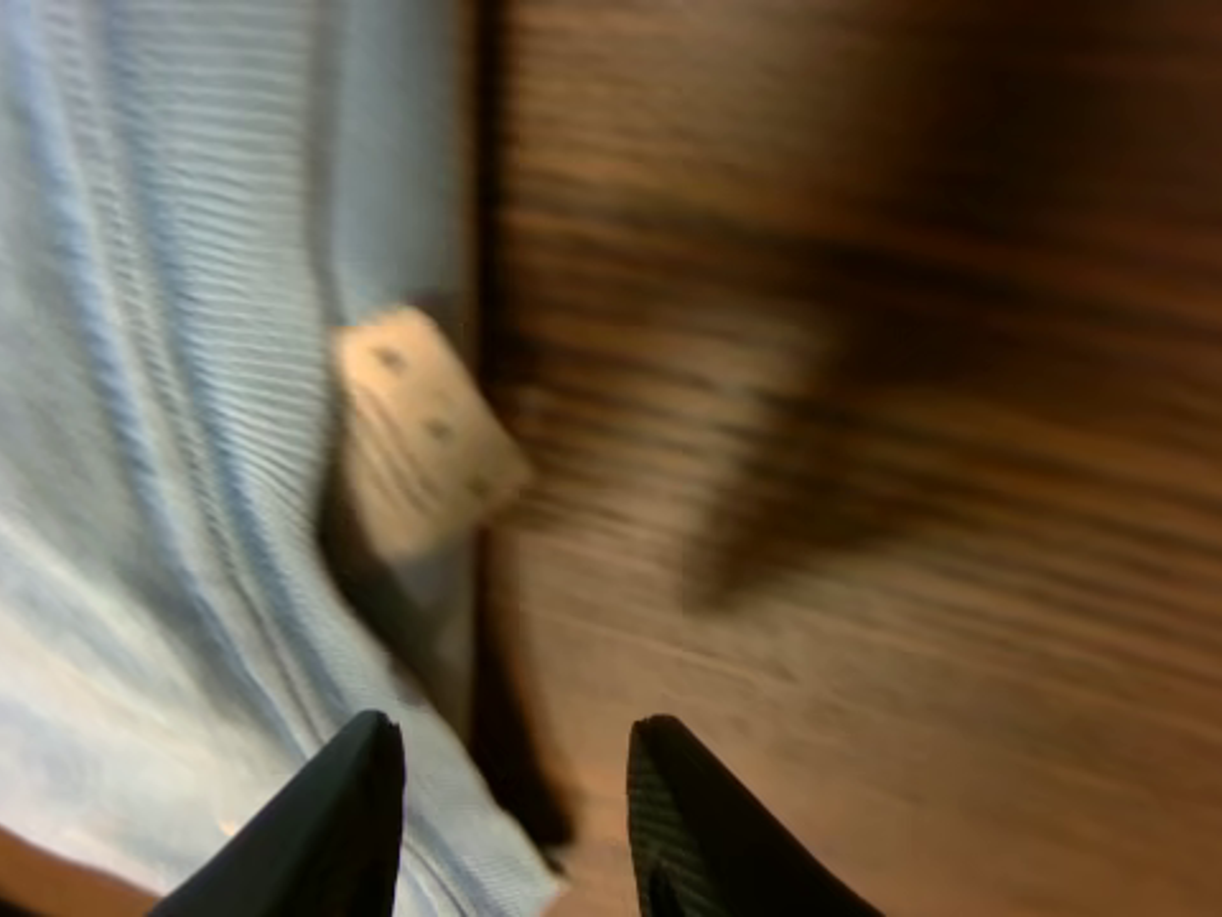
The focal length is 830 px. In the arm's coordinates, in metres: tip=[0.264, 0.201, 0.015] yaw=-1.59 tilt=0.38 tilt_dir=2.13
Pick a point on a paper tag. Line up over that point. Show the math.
Paper tag: pixel (431, 462)
Going straight down, the gripper lands at: (566, 615)
Gap right in the image ≈ -0.017 m
Gap up in the image ≈ 0.024 m
Image right, in the arm's axes = (cos(yaw), sin(yaw)) = (cos(-1.59), sin(-1.59)) = (-0.019, -1.000)
Image up, in the arm's axes = (-sin(yaw), cos(yaw)) = (1.000, -0.019)
Move = gap right · image right + gap up · image up = -0.017 · (-0.019, -1.000) + 0.024 · (1.000, -0.019) = (0.024, 0.017) m
New position = tip + move = (0.264, 0.201) + (0.024, 0.017) = (0.288, 0.218) m
Distance to move = √(0.024² + 0.017²) = 0.029 m
Lined up to begin with (within 0.02 m)? 0.029 ≥ 0.02, so no
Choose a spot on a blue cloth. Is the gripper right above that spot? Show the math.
Blue cloth: pixel (29, 255)
Going straight down, the gripper lands at: (566, 615)
Gap right in the image ≈ -0.072 m
Gap up in the image ≈ 0.043 m
Image right, in the arm's axes = (cos(yaw), sin(yaw)) = (cos(-1.59), sin(-1.59)) = (-0.019, -1.000)
Image up, in the arm's axes = (-sin(yaw), cos(yaw)) = (1.000, -0.019)
Move = gap right · image right + gap up · image up = -0.072 · (-0.019, -1.000) + 0.043 · (1.000, -0.019) = (0.044, 0.071) m
New position = tip + move = (0.264, 0.201) + (0.044, 0.071) = (0.308, 0.272) m
Distance to move = √(0.044² + 0.071²) = 0.084 m
Lined up (within 0.02 m)? 0.084 ≥ 0.02, so no
